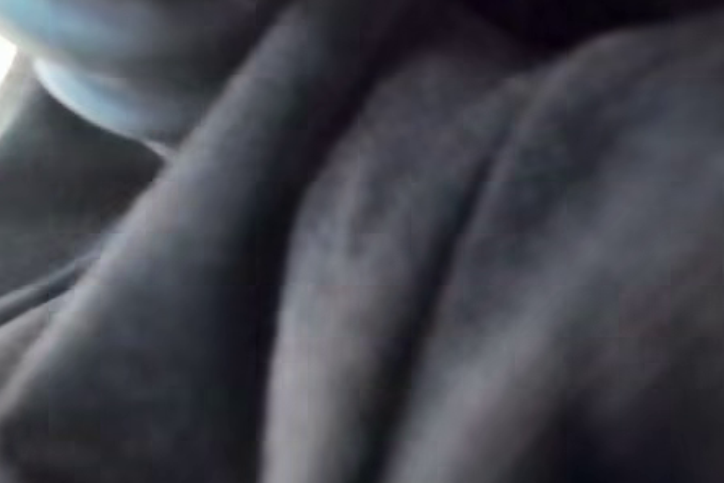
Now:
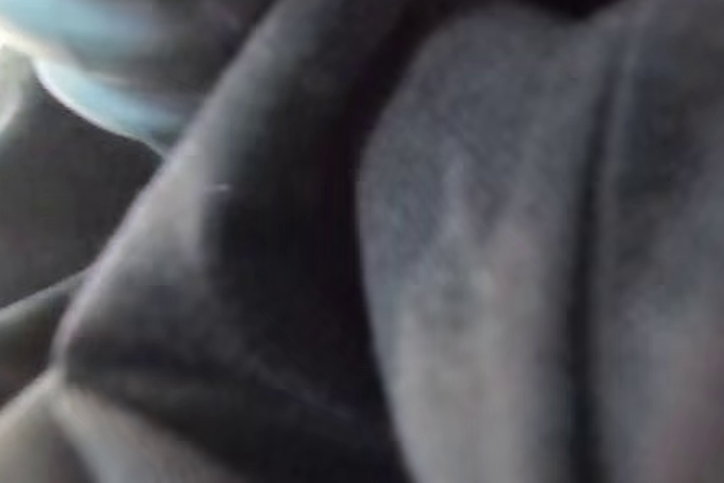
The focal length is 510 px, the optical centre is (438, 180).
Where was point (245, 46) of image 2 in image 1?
on the gripper
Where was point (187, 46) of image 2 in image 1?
on the gripper
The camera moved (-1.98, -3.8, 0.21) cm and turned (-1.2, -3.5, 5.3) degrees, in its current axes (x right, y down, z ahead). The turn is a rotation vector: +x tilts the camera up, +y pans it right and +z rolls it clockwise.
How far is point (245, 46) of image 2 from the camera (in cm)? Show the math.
Same point in image 1: it moves with the camera, so can't triangulate
Depth ≈ 6.2 cm
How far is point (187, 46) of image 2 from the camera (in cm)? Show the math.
Same point in image 1: it moves with the camera, so can't triangulate
Depth ≈ 6.5 cm
